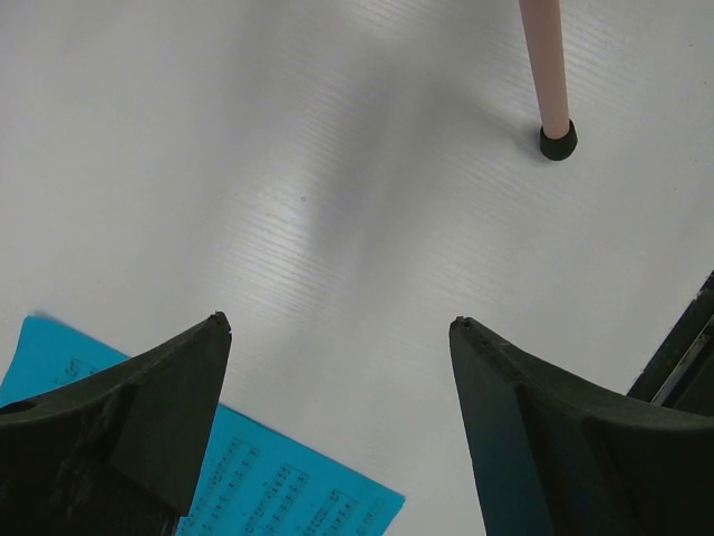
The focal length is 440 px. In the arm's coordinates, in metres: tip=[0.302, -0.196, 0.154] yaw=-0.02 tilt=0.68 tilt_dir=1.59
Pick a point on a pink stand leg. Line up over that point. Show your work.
Pink stand leg: pixel (549, 67)
Going straight down, the gripper lands at: (356, 261)
Gap right in the picture ≈ 0.089 m
Gap up in the picture ≈ 0.100 m
Picture right, in the arm's axes = (cos(yaw), sin(yaw)) = (cos(-0.02), sin(-0.02)) = (1.000, -0.020)
Picture up, in the arm's axes = (-sin(yaw), cos(yaw)) = (0.020, 1.000)
Move = gap right × picture right + gap up × picture up = 0.089 × (1.000, -0.020) + 0.100 × (0.020, 1.000) = (0.091, 0.098) m
Target = tip + move = (0.302, -0.196) + (0.091, 0.098) = (0.393, -0.098) m
Length of the move = √(0.091² + 0.098²) = 0.134 m
Already lined up (within 0.02 m)? 0.134 ≥ 0.02, so no
